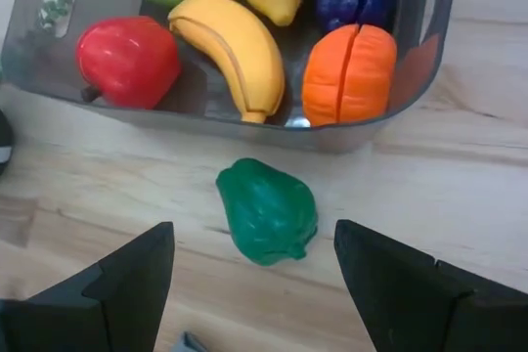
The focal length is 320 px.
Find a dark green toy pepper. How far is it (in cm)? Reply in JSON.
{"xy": [268, 199], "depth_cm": 14.5}
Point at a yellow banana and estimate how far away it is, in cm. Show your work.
Position in the image: (218, 25)
Edges: (218, 65), (265, 27)
Span in the image = sqrt((265 - 218)^2 + (65 - 27)^2) = 60 px
Physical span: about 3.2 cm
Depth = focal length * physical span / span in the image = 320 * 3.2 / 60 = 17.1 cm
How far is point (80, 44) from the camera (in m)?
0.178
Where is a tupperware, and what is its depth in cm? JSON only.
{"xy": [26, 65], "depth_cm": 16.8}
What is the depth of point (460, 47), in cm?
16.6
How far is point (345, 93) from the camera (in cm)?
13.3
